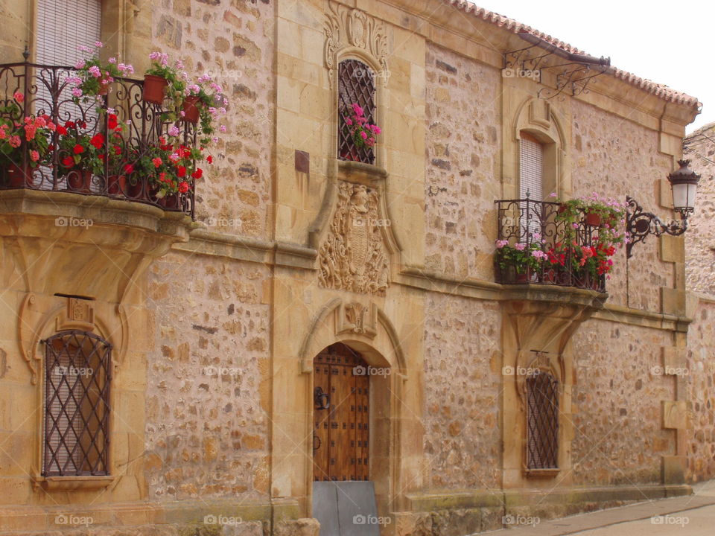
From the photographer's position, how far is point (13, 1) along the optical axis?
35.9ft

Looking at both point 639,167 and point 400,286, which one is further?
point 639,167

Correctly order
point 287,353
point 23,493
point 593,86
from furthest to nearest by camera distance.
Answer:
point 593,86
point 287,353
point 23,493

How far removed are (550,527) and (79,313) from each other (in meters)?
7.58

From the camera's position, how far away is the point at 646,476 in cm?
1945

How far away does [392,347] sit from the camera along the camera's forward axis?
1485cm

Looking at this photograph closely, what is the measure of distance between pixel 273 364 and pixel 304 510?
5.37 feet

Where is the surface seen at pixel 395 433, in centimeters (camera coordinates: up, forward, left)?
(-199, 1479, -46)

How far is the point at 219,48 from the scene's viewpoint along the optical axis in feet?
42.4

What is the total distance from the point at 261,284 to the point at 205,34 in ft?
8.81

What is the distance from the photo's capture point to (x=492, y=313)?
16578 millimetres

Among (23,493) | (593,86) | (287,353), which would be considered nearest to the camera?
(23,493)

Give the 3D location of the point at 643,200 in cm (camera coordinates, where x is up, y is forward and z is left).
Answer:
(110, 2016, -468)

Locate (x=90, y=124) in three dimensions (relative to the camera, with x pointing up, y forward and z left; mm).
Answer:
(1334, 11461, 2484)

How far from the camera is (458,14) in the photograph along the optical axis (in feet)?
52.9

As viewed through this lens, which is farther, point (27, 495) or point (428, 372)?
point (428, 372)

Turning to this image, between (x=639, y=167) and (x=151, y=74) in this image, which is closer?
(x=151, y=74)

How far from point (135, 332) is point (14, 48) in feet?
9.31

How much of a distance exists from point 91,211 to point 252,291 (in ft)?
9.41

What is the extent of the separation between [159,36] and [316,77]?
240cm

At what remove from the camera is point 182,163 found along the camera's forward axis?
11242 mm

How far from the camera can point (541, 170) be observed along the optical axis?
18094 mm

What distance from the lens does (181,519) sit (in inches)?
469
